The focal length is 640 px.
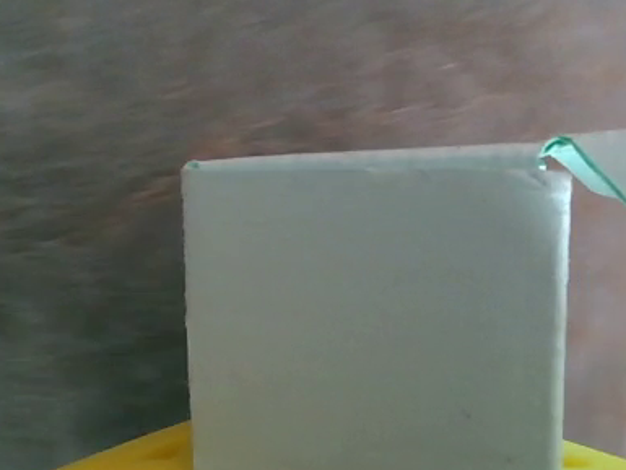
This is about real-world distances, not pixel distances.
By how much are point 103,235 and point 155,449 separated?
5.7 centimetres

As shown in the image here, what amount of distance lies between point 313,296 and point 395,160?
0.052ft

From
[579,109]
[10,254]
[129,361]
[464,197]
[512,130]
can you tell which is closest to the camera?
[464,197]

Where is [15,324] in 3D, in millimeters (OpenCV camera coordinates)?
(-52, 16, 117)

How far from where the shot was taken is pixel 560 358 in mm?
61

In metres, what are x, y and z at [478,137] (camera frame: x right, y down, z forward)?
(0.069, -0.041, 0.261)

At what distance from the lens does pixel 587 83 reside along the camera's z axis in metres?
0.38

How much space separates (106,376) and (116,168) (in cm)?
4.2

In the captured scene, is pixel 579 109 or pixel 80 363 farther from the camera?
pixel 579 109

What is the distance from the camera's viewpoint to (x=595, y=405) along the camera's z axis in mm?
468

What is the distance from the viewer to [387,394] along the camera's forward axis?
6.4 centimetres

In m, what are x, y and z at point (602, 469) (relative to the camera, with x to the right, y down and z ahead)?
(0.034, 0.027, 0.073)

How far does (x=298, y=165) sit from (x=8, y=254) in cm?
7.3

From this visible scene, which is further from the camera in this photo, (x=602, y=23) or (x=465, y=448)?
(x=602, y=23)

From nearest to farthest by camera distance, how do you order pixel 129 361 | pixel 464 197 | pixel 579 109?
pixel 464 197 < pixel 129 361 < pixel 579 109

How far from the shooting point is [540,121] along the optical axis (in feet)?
1.05

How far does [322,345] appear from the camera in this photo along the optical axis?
0.07m

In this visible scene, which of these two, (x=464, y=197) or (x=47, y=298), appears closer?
(x=464, y=197)

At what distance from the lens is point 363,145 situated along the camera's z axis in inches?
7.73

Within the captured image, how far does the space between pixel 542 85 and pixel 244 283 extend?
29.1 centimetres

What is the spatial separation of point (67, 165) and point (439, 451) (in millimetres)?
89

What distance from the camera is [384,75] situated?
0.661 feet

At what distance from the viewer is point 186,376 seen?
0.489 ft
